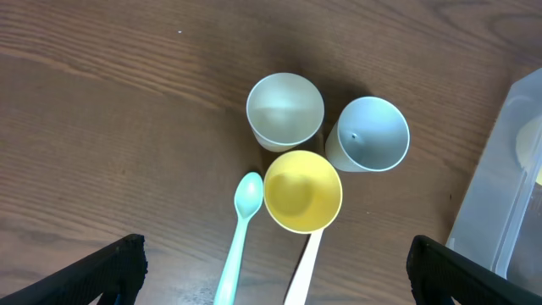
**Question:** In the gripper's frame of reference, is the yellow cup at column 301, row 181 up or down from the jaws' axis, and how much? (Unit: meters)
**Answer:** Down 0.107 m.

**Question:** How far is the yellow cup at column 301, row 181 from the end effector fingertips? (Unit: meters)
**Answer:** ~0.243 m.

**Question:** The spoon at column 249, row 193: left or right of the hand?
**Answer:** Left.

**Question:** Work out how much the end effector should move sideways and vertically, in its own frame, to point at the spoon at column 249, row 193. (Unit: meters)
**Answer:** Left 0.027 m, then down 0.115 m.

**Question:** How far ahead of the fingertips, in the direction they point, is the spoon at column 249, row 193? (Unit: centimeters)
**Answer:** ~20.2 cm.

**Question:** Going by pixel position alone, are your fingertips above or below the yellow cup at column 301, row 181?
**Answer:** Below.

